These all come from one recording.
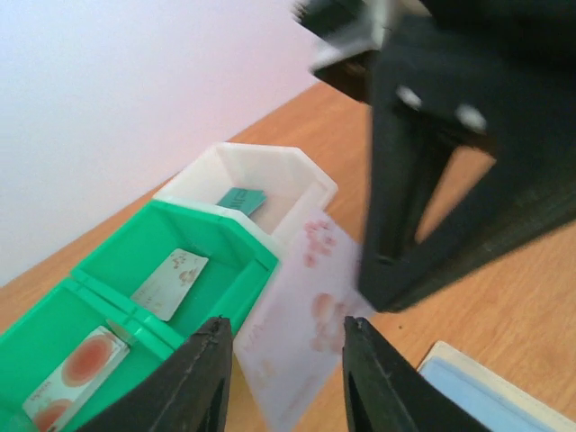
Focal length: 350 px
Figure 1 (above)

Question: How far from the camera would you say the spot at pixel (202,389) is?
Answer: 73 mm

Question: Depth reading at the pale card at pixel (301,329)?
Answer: 138 mm

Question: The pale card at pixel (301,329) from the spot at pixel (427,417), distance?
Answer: 89 mm

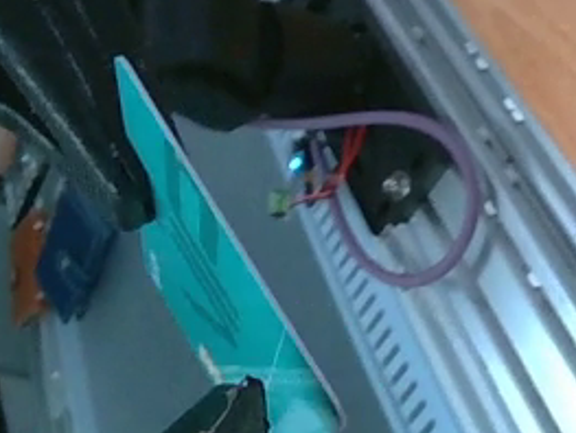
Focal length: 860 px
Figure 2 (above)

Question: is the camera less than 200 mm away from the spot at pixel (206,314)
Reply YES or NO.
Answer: YES

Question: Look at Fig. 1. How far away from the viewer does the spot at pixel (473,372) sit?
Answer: 247 mm

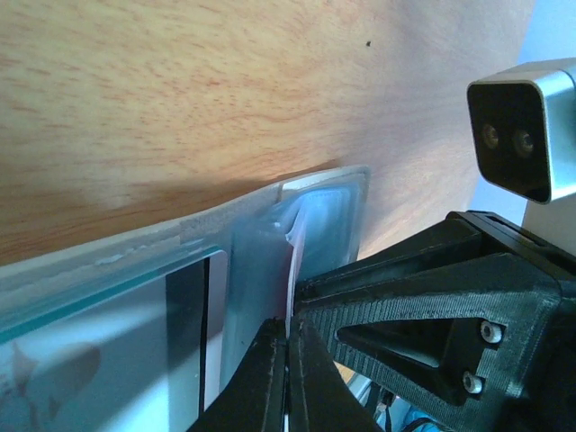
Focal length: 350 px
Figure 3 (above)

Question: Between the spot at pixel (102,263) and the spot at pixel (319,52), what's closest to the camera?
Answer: The spot at pixel (102,263)

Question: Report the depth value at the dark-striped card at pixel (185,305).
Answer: 88 mm

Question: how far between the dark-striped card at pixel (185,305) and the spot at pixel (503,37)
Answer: 432 mm

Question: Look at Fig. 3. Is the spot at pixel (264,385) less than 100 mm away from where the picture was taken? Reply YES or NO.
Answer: YES

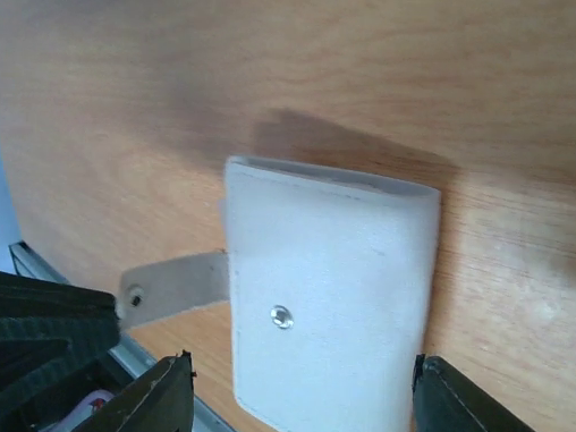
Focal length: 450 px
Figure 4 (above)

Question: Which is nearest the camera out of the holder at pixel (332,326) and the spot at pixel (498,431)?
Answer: The spot at pixel (498,431)

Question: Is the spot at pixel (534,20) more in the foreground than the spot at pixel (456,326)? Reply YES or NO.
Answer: YES

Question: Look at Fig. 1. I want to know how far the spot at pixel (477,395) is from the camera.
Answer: 235 mm

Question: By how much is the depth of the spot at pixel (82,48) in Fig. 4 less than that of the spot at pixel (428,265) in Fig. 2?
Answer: 150 mm

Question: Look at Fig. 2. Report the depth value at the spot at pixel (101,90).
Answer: 133 mm

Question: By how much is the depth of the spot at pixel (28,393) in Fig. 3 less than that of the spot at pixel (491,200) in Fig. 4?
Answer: 52 mm

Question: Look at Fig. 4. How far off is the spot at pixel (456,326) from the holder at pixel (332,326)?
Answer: 39 mm

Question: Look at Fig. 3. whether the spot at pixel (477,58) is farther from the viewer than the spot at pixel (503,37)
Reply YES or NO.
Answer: NO

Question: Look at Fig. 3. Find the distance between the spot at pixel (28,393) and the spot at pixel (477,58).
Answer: 357 mm

